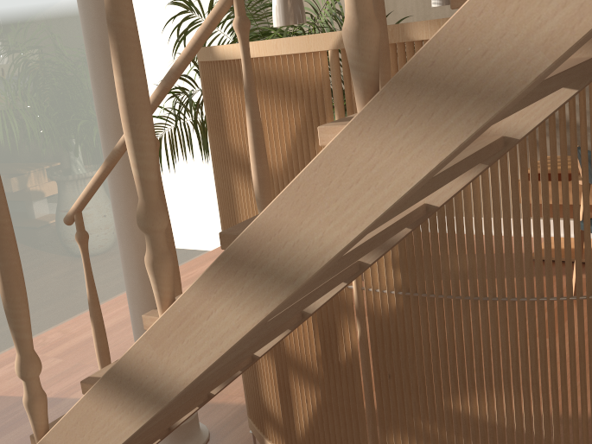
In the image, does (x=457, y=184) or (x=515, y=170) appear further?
(x=515, y=170)

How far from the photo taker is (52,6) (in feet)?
15.5

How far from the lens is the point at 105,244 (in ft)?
17.0

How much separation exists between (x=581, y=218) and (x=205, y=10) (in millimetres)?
3297

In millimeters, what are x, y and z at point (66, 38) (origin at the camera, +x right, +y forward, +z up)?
(-1483, 4828, 1186)

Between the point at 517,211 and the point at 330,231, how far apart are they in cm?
117

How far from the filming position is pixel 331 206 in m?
1.05

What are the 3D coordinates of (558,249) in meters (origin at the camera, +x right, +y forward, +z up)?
(0.70, 2.11, -0.07)

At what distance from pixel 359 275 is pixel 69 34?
3417 millimetres

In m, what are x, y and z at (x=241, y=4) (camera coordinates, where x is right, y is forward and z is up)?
(-0.15, 2.16, 0.62)

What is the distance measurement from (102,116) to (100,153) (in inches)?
90.8

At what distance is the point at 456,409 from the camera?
2328 mm

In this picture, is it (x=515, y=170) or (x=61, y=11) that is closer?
(x=515, y=170)

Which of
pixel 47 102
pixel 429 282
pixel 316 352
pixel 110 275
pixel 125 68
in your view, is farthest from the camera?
pixel 110 275

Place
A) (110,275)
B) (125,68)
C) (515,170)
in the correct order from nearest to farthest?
(125,68), (515,170), (110,275)

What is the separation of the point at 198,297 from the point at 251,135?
1.08m

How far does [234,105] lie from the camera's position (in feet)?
8.44

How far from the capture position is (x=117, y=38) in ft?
3.89

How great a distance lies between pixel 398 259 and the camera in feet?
7.52

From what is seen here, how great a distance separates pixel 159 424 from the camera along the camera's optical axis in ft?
6.89

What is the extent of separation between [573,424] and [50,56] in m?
3.78

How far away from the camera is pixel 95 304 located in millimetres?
2841

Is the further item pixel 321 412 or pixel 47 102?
pixel 47 102
